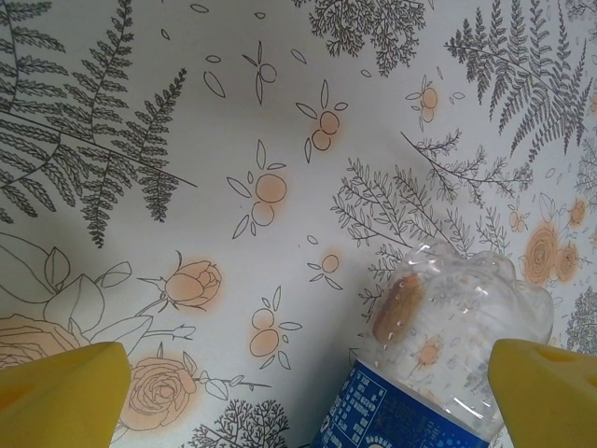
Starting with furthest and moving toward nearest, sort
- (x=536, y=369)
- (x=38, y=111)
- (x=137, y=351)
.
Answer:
(x=137, y=351)
(x=38, y=111)
(x=536, y=369)

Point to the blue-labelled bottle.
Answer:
[438,363]

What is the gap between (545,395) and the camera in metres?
0.075

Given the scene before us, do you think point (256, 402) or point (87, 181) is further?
point (256, 402)

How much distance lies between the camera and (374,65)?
156 millimetres

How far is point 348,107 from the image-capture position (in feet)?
0.496

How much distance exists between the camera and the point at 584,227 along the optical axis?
0.280 meters

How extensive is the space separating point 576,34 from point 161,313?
30.0 cm

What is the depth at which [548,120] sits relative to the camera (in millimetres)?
233

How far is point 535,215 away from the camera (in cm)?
24.1

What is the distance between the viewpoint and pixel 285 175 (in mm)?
140

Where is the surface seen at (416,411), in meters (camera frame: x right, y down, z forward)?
(0.039, 0.063, 0.122)

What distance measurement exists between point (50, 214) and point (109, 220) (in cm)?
1.5

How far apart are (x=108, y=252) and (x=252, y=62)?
0.263 feet

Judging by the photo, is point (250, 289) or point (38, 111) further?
point (250, 289)

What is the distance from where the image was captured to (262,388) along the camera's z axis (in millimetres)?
147

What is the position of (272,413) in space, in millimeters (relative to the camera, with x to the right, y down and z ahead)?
(-12, 79, 151)

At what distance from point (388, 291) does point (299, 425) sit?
7.3 centimetres
